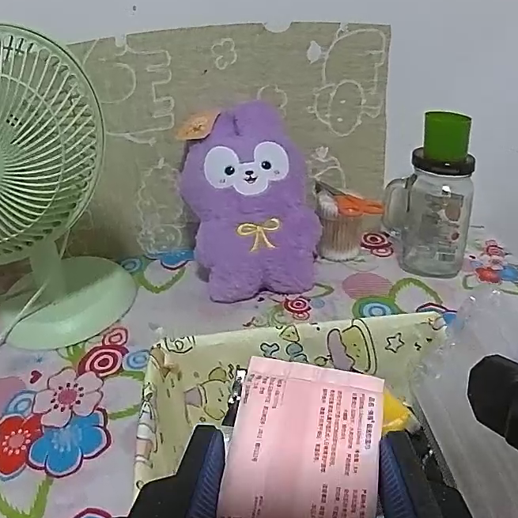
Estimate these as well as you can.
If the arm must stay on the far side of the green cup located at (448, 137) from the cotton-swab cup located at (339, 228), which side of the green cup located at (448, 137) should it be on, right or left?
right
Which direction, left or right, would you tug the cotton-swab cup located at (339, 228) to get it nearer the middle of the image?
left
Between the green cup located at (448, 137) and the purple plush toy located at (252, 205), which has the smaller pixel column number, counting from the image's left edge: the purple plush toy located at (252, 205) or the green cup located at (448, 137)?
the purple plush toy
